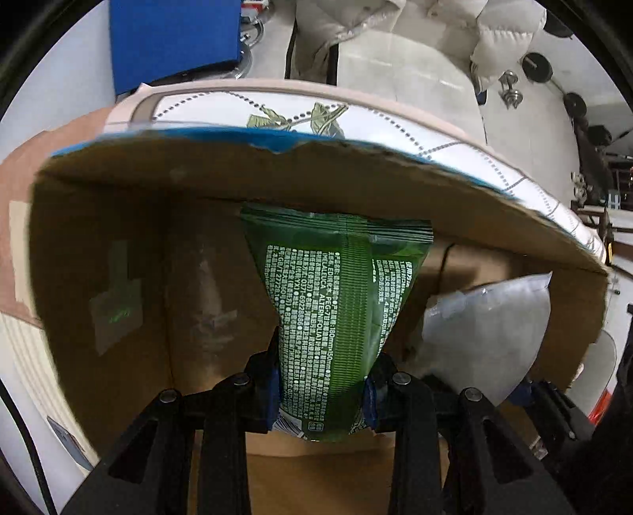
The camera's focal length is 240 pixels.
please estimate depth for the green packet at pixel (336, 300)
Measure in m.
The camera is 0.081 metres from the green packet at pixel (336, 300).
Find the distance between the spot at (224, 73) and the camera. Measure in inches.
13.9 inches from the camera.
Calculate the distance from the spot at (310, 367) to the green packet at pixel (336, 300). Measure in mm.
26 millimetres
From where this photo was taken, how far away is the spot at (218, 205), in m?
Its depth is about 0.140 metres.
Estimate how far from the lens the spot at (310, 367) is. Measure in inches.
3.2 inches, roughly.
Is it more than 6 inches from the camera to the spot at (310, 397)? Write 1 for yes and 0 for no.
0
